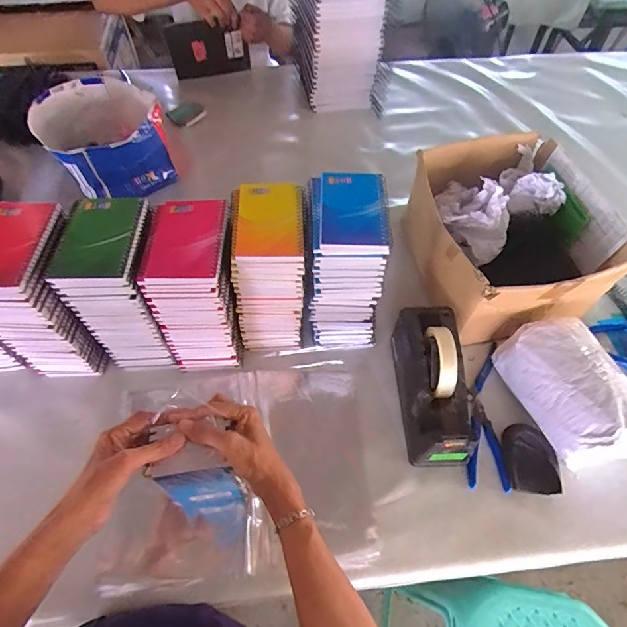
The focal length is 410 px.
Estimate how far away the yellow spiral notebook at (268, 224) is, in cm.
53.4
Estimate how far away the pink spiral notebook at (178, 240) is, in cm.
51.1
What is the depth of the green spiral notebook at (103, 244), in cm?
49.8
